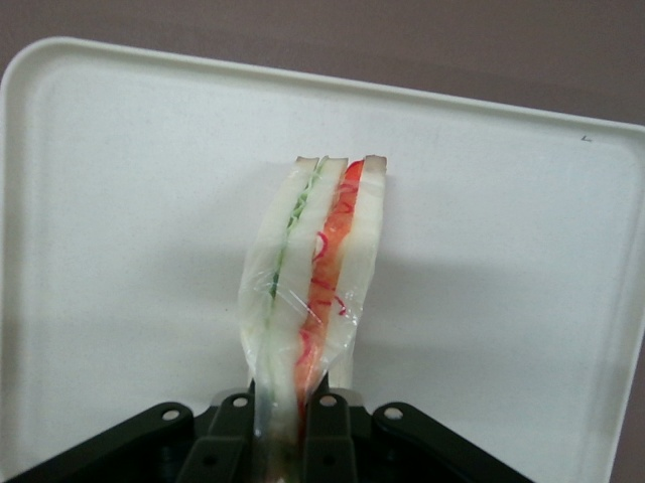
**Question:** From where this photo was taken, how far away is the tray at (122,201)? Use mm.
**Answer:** Around 217 millimeters.

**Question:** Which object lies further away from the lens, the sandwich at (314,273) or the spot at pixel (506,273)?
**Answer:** I think the spot at pixel (506,273).

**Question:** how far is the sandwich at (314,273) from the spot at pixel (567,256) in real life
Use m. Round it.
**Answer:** Around 0.19 meters.

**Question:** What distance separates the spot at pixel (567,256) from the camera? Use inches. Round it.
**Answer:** Close to 9 inches.

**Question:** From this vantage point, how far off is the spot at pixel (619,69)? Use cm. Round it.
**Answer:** Looks like 23 centimeters.

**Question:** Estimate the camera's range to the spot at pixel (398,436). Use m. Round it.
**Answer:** Around 0.10 meters.

